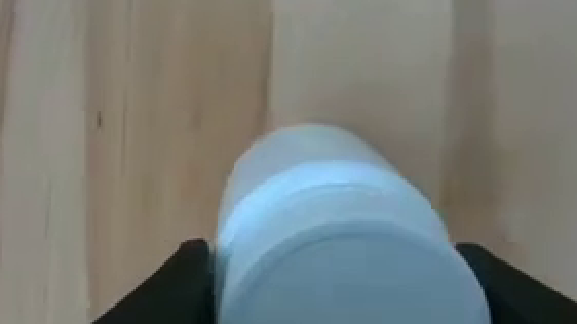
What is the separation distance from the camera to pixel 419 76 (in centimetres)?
16.5

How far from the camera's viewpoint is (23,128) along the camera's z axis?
15.6 centimetres

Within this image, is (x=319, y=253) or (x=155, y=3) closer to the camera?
(x=319, y=253)

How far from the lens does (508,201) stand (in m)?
0.173

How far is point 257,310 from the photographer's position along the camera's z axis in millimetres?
83

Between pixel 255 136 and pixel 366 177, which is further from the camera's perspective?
pixel 255 136

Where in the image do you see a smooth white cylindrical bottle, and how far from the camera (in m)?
(348, 314), 0.084 m

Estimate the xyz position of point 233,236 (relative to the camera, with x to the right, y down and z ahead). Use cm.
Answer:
(-0.8, 1.1, 9.7)

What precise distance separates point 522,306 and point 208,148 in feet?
0.314

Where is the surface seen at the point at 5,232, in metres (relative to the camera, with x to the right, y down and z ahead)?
(-0.069, 0.017, 0.159)

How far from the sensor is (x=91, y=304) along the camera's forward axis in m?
0.164

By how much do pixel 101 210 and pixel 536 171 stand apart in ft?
0.363

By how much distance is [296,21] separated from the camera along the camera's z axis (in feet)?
0.523

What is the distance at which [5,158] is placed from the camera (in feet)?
0.512

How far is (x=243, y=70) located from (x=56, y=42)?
0.044 meters

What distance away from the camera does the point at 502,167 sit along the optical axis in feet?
0.563

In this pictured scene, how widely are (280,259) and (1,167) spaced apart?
0.100 metres
